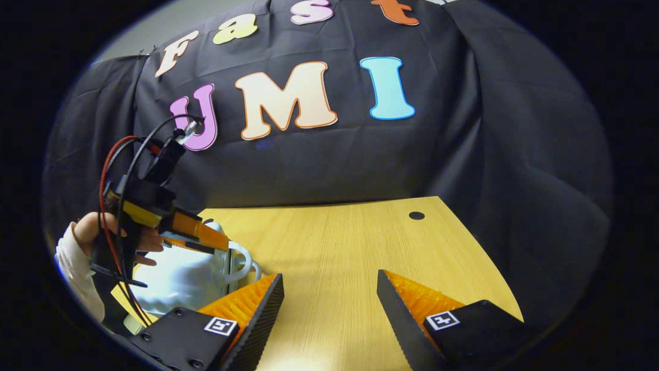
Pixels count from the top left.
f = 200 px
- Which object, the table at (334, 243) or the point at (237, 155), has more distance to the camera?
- The point at (237, 155), it's more distant.
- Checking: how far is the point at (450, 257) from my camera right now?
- Its depth is about 0.391 meters.
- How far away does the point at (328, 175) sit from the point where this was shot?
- 0.725 meters, roughly.
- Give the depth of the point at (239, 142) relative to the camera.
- That's 0.691 meters.
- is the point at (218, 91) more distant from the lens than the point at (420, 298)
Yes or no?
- Yes.
